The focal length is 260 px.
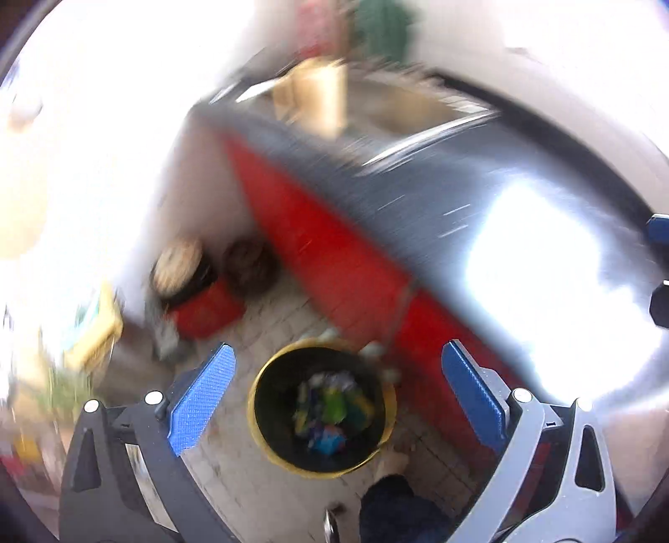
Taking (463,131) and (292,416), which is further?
(292,416)

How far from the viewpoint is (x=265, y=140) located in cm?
35.0

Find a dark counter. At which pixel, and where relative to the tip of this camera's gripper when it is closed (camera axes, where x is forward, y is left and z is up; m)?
(418,176), offset (0.142, -0.097, 0.144)

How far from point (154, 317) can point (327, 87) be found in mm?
1053

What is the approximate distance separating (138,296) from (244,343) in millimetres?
526

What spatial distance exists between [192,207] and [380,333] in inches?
31.63

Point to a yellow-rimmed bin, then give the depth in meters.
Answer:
(322, 407), 0.538 meters

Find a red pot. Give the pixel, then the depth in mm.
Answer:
(205, 309), 862 mm

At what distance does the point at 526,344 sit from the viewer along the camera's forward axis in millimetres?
158

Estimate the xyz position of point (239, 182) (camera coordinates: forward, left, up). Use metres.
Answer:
(0.857, 0.349, 0.322)

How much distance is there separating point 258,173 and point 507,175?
1.746 ft

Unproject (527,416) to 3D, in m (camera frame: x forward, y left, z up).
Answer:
(0.051, -0.058, -0.044)

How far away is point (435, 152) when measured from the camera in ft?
0.98

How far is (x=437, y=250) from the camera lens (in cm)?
21.4

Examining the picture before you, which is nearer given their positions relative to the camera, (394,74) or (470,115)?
(470,115)

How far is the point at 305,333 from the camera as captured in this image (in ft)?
3.23

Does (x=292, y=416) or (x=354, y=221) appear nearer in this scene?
(x=354, y=221)

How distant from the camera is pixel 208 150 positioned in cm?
74.5

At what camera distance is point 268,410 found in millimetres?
449

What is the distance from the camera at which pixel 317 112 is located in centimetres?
51.2
